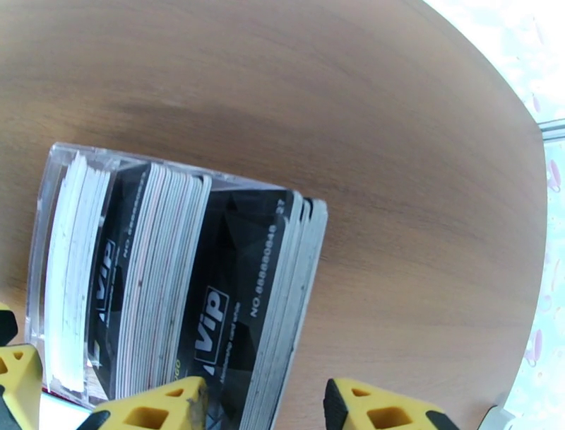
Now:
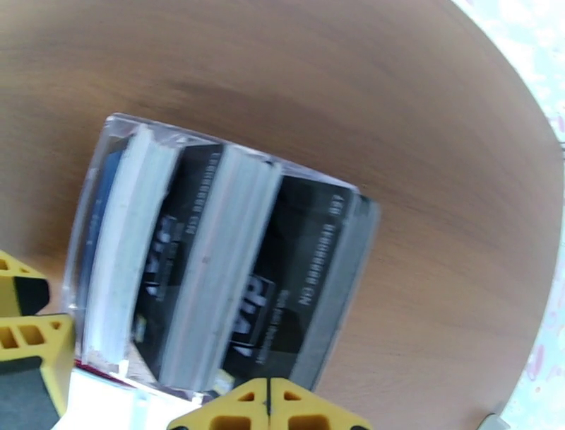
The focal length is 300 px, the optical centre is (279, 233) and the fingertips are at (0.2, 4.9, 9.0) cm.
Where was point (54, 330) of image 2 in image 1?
[17, 360]
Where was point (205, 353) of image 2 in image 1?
[154, 378]
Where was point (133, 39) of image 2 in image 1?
[81, 66]
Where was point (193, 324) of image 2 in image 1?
[138, 349]
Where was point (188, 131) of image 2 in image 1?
[123, 154]
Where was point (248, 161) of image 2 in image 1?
[178, 178]
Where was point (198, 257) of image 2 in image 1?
[134, 281]
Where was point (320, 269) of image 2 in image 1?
[265, 276]
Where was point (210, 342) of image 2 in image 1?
[158, 366]
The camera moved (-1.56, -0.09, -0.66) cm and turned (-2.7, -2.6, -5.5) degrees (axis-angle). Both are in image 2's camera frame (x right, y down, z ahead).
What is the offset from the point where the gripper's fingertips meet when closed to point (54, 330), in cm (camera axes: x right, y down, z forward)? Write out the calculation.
Match in image 1: (17, 360)
Lens distortion: too large to triangulate
Depth ~ 7.4 cm
Right of the camera ~ -7.7 cm
Down from the camera ~ 3.3 cm
Offset = (right, down, depth) - fingertips = (-7.7, 3.3, 7.4) - (0.2, 4.9, 9.0) = (-7.9, -1.6, -1.6) cm
Between the fingers? no
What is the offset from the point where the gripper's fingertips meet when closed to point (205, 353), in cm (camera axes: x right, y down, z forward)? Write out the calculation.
Match in image 1: (154, 378)
Lens distortion: too large to triangulate
Depth ~ 9.5 cm
Right of the camera ~ -2.6 cm
Down from the camera ~ 4.2 cm
Offset = (right, down, depth) - fingertips = (-2.6, 4.2, 9.5) - (0.2, 4.9, 9.0) = (-2.8, -0.7, 0.5) cm
Between the fingers? maybe
